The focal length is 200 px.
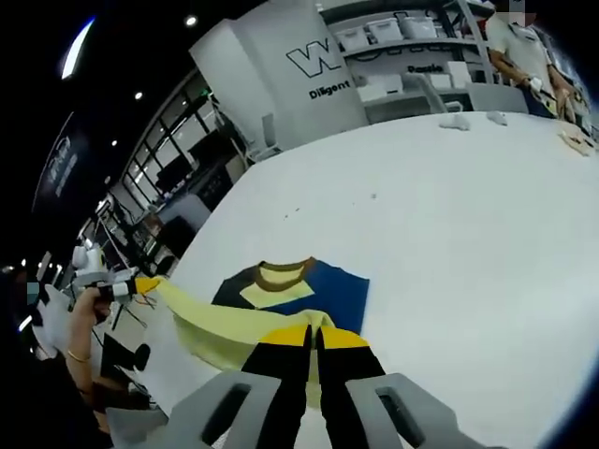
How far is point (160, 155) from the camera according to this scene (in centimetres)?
349.4

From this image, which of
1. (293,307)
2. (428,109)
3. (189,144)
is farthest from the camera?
(189,144)

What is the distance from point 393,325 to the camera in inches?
8.80

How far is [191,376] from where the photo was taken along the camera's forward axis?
269mm

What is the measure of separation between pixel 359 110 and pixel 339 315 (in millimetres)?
2509

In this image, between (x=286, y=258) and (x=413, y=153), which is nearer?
(x=286, y=258)

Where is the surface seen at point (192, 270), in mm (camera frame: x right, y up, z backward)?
(-380, -118, -549)

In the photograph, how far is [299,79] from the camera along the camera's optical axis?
74.49 inches

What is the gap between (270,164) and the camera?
0.952 m

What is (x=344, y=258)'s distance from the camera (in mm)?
340

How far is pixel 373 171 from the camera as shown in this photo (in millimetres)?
500

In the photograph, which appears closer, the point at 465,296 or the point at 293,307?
the point at 465,296

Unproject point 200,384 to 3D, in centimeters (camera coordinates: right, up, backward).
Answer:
(-20.8, -28.7, -24.9)

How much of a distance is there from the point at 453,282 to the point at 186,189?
2417 millimetres

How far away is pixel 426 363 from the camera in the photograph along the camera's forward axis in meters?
0.167

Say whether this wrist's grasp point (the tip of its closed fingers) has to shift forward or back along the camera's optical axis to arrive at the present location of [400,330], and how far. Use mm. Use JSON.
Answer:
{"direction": "forward", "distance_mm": 86}

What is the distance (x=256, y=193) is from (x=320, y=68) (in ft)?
6.972

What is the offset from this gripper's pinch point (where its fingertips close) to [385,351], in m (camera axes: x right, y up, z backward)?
(0.082, -0.091, -0.076)

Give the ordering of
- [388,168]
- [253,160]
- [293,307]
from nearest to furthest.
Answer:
1. [293,307]
2. [388,168]
3. [253,160]

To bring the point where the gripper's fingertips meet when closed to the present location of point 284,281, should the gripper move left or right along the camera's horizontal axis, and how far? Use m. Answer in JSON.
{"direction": "left", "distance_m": 0.058}

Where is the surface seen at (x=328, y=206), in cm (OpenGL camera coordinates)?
(4.5, 6.7, -47.0)

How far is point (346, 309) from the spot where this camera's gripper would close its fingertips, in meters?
0.151

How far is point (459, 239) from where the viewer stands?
0.840 ft

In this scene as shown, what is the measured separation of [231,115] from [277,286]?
2523 mm

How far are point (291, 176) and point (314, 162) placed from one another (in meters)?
0.105

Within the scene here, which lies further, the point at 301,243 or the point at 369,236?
the point at 301,243

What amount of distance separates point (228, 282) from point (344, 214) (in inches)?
11.99
